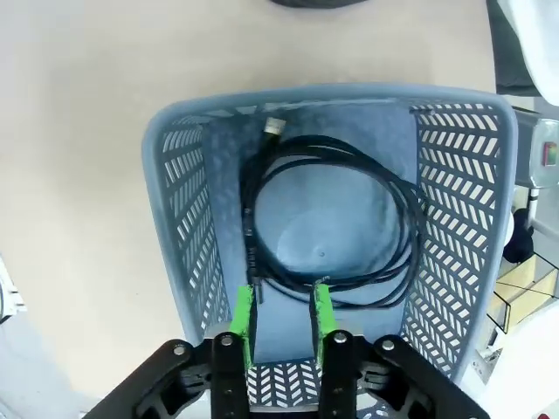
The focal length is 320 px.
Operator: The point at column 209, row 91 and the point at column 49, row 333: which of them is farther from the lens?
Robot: The point at column 49, row 333
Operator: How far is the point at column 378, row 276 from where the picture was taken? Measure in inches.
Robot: Approx. 12.6 inches
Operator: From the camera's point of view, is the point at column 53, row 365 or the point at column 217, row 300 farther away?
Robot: The point at column 53, row 365
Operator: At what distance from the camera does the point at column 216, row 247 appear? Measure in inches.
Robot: Approx. 11.3 inches
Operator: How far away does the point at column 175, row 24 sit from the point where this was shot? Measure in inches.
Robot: Approx. 8.9 inches
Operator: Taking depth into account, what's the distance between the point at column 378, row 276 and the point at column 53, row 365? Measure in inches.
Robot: Approx. 17.9 inches
